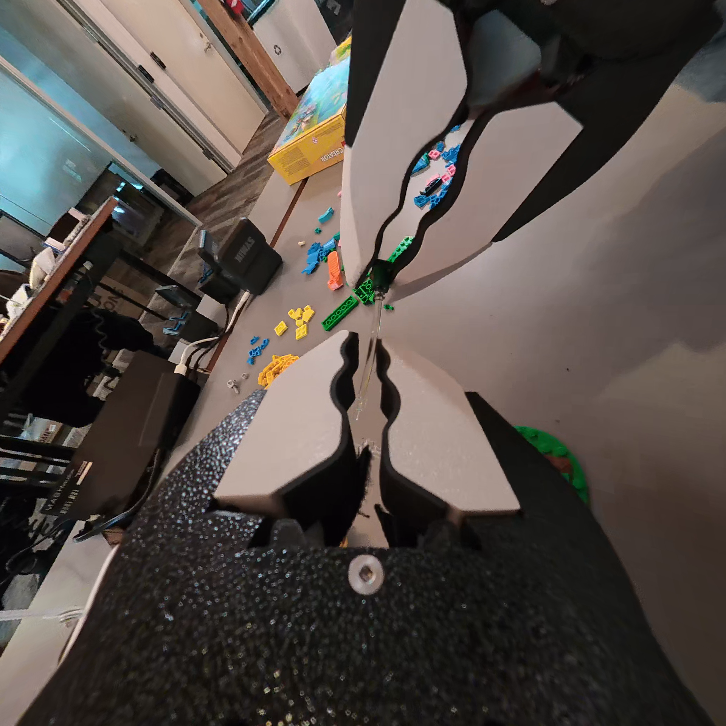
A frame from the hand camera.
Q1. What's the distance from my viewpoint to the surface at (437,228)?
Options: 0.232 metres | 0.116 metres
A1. 0.116 metres

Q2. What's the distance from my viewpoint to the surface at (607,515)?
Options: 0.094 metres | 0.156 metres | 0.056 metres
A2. 0.156 metres

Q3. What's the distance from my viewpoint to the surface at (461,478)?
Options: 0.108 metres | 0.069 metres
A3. 0.069 metres

